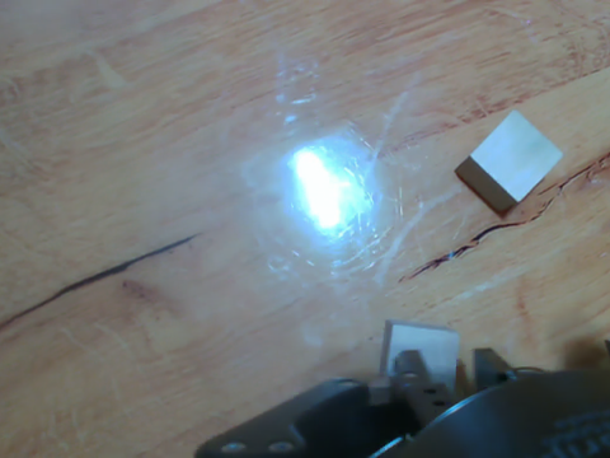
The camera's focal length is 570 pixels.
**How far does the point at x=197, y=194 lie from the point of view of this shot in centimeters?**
28.2 centimetres.

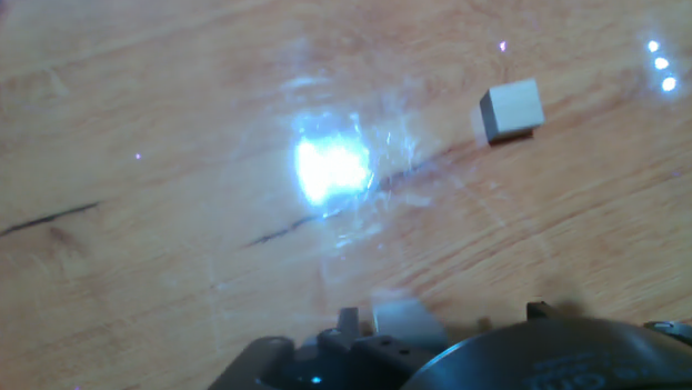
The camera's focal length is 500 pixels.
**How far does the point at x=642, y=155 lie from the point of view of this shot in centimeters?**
34.7 centimetres.

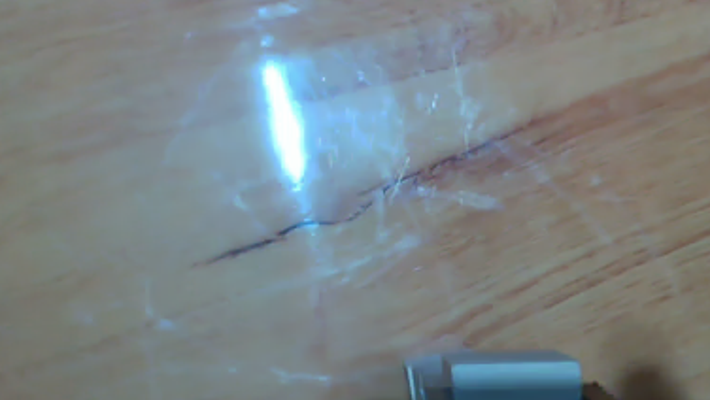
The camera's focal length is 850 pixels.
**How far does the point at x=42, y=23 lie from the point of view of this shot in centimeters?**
37.9 centimetres.

